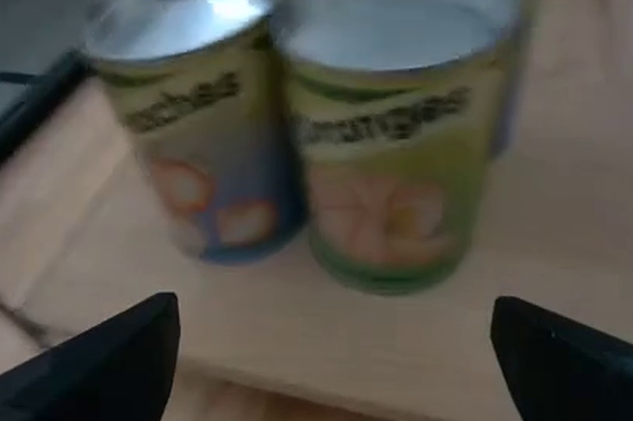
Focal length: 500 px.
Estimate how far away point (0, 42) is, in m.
2.561
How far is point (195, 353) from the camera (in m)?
0.195
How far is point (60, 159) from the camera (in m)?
0.356
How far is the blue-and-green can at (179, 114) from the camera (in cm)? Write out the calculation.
True size ≈ 5.5 cm
Edges: (121, 122), (280, 101)
Size in pixels = √((280 - 121)² + (122 - 101)²) = 160 px
Depth = focal length × true size / size in pixels = 500 × 5.5 / 160 = 17.2 cm
